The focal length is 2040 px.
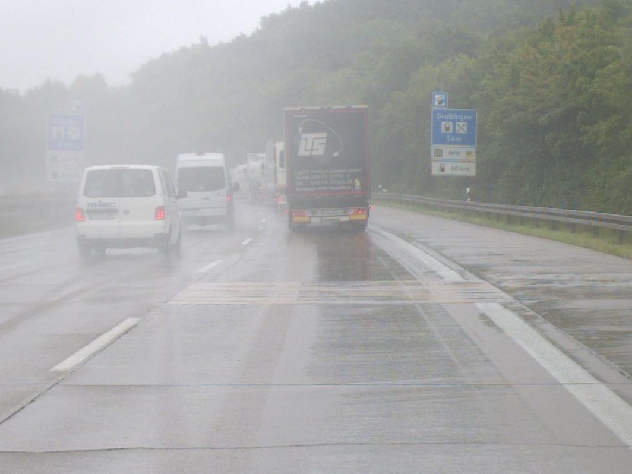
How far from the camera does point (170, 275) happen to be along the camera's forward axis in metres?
40.0

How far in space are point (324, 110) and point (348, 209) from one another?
10.2 ft

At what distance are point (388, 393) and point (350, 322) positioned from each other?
2451 mm

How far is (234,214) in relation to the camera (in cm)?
6629

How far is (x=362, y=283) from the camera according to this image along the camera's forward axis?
62.4 m

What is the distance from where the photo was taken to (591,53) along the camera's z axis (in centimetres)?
7660

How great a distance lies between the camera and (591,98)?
76.1 metres

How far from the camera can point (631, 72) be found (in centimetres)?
7210

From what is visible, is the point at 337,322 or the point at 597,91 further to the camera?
the point at 597,91

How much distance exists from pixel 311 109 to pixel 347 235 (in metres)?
3.98

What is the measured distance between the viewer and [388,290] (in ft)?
205

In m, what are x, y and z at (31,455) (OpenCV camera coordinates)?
(-1.55, 1.18, 11.18)

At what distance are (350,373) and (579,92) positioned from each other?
66.9ft

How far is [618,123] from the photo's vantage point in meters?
71.5

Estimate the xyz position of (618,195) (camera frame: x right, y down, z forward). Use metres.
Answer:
(11.00, -1.49, 73.81)

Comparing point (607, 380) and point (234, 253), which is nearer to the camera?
point (607, 380)

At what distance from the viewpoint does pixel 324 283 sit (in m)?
62.4

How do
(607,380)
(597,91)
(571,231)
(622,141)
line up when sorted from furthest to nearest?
(597,91), (622,141), (571,231), (607,380)

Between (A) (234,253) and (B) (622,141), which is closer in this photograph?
(A) (234,253)

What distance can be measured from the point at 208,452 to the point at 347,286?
5100 centimetres

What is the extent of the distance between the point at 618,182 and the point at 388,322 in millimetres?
14854

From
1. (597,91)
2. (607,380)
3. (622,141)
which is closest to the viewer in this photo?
(607,380)

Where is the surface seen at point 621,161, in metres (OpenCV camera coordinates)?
(11.09, -2.71, 73.47)
